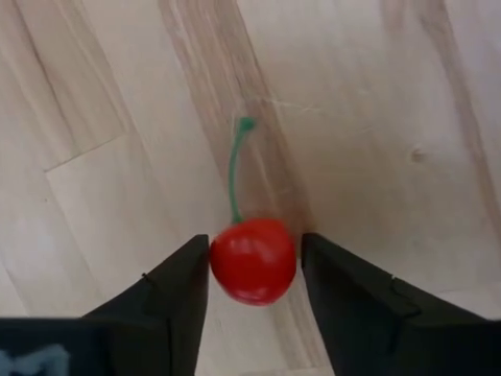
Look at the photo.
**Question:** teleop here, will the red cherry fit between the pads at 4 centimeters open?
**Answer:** yes

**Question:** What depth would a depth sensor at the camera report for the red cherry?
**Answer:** 9.4 centimeters

